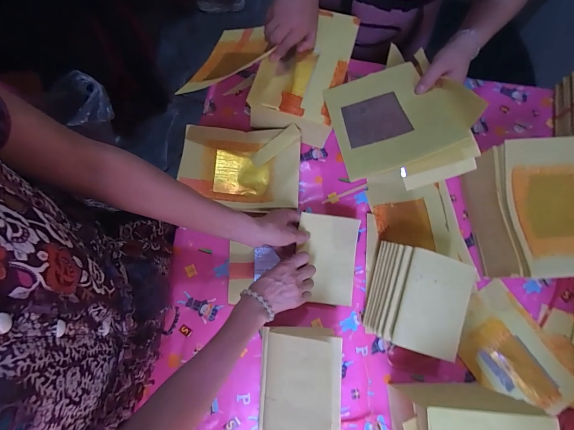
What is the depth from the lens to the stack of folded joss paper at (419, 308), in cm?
54.9
